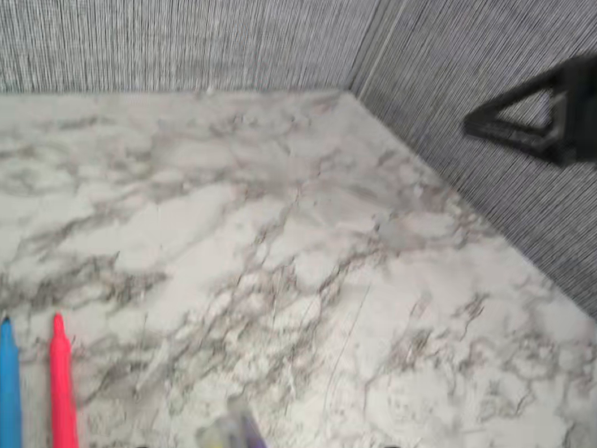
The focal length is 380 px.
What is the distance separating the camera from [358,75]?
2.930 feet

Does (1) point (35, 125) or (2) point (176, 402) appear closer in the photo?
(2) point (176, 402)

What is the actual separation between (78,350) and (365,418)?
0.255 m

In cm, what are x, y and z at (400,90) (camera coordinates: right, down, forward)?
(21.2, -26.2, 84.8)

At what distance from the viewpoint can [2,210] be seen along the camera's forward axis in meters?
0.343

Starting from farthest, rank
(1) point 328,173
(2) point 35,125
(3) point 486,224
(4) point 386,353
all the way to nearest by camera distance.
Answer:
(3) point 486,224, (1) point 328,173, (2) point 35,125, (4) point 386,353

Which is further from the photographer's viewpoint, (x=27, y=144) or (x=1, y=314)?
(x=27, y=144)

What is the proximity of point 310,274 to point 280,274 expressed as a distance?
0.126 ft

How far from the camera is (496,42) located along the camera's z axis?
27.94 inches

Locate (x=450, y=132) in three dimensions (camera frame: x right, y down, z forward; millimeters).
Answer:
(292, -165, 788)

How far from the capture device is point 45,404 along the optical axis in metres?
0.252

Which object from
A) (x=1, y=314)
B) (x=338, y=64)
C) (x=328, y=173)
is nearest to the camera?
(x=1, y=314)

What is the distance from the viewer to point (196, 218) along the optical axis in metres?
0.435

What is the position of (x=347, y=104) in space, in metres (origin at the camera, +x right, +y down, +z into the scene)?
(0.096, -0.225, 0.807)

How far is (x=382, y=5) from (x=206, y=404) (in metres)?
0.795

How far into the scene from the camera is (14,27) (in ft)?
1.512

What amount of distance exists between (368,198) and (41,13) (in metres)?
0.503

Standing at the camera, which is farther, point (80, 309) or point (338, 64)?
point (338, 64)

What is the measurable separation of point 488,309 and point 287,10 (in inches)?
22.22

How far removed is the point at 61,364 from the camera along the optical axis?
26.2 cm

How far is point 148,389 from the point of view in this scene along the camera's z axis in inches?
11.26

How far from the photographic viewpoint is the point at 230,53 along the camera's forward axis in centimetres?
67.7

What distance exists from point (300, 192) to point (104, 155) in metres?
0.261
